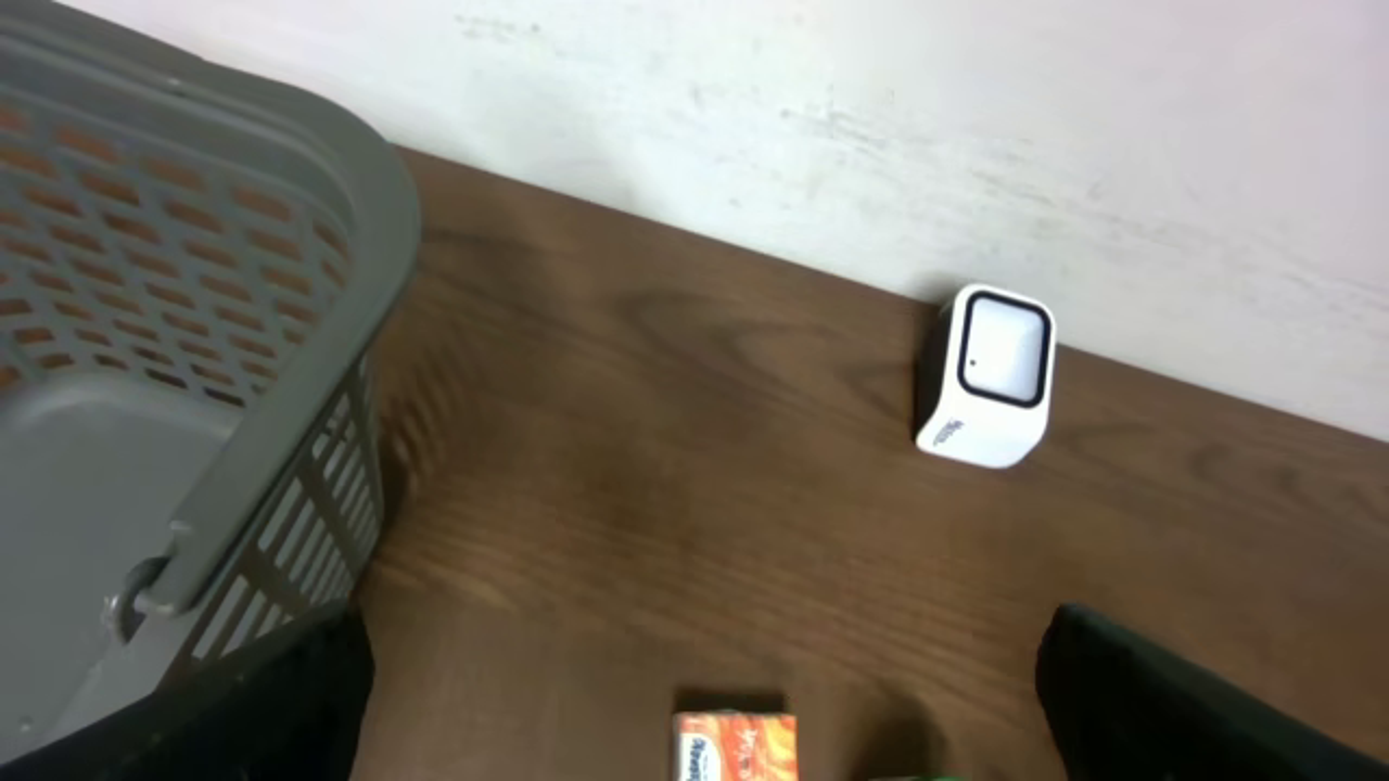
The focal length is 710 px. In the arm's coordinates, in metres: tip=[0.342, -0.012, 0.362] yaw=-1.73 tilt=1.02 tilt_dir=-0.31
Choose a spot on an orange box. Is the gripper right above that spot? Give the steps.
Orange box: pixel (734, 747)
Spot straight below the gripper: (545, 774)
Offset right in the picture ≈ 0.105 m
Offset up in the picture ≈ 0.015 m
Picture right, in the arm's axes = (cos(yaw), sin(yaw)) = (cos(-1.73), sin(-1.73)) = (-0.159, -0.987)
Picture up, in the arm's axes = (-sin(yaw), cos(yaw)) = (0.987, -0.159)
Move = offset right × picture right + offset up × picture up = 0.105 × (-0.159, -0.987) + 0.015 × (0.987, -0.159) = (-0.002, -0.106) m
Target = tip + move = (0.342, -0.012) + (-0.002, -0.106) = (0.340, -0.118) m
Length of the move = √((-0.002)² + (-0.106)²) = 0.106 m
Lined up (within 0.02 m)? 0.106 ≥ 0.02, so no
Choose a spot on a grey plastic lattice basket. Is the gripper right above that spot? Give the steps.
Grey plastic lattice basket: pixel (209, 213)
Spot straight below the gripper: (545, 774)
Offset right in the picture ≈ -0.174 m
Offset up in the picture ≈ 0.197 m
Picture right, in the arm's axes = (cos(yaw), sin(yaw)) = (cos(-1.73), sin(-1.73)) = (-0.159, -0.987)
Picture up, in the arm's axes = (-sin(yaw), cos(yaw)) = (0.987, -0.159)
Move = offset right × picture right + offset up × picture up = -0.174 × (-0.159, -0.987) + 0.197 × (0.987, -0.159) = (0.222, 0.140) m
Target = tip + move = (0.342, -0.012) + (0.222, 0.140) = (0.564, 0.128) m
Length of the move = √(0.222² + 0.140²) = 0.262 m
Lined up (within 0.02 m)? 0.262 ≥ 0.02, so no
